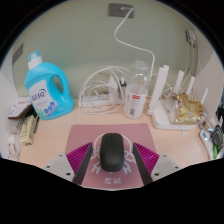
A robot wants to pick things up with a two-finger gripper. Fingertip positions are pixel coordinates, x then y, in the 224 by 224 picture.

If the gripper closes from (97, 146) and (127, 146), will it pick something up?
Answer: Yes

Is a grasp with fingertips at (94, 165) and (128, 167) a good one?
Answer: Yes

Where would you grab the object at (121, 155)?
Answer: [[96, 151], [127, 152]]

